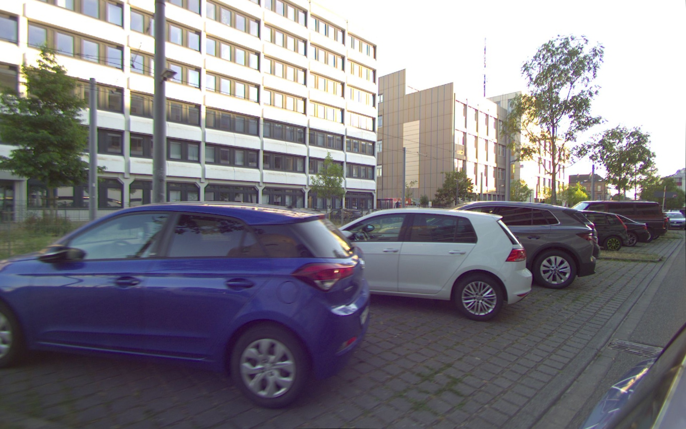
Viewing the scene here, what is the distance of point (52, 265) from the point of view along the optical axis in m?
3.02

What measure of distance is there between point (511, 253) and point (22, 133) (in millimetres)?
19644

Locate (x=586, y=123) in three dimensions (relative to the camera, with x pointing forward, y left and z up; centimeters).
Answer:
(1151, -805, 270)

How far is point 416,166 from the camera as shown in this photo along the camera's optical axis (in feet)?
205

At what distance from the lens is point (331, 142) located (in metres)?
43.1

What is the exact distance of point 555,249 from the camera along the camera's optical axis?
677 cm

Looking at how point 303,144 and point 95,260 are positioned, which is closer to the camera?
point 95,260

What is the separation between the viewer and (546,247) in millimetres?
7407

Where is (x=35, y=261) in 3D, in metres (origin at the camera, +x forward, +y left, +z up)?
(3.12, 2.67, -0.43)

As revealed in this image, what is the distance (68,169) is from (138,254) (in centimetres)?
1822

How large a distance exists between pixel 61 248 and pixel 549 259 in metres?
8.15

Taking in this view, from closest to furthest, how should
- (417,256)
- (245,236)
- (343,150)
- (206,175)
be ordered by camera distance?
(245,236) < (417,256) < (206,175) < (343,150)

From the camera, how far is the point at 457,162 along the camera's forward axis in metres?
59.5

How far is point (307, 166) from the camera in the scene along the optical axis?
40.0 metres

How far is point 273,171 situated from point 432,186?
32.7 metres

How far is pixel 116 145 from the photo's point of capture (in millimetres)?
31123

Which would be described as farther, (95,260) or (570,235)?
(570,235)

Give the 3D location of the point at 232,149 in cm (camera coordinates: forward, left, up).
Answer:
(3396, 1010, 558)

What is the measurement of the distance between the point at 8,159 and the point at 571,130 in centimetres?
2244

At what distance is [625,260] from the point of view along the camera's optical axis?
10322mm

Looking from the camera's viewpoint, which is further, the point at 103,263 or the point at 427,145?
the point at 427,145

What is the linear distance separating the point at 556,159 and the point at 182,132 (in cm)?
2804

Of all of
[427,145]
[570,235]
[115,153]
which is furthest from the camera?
[427,145]
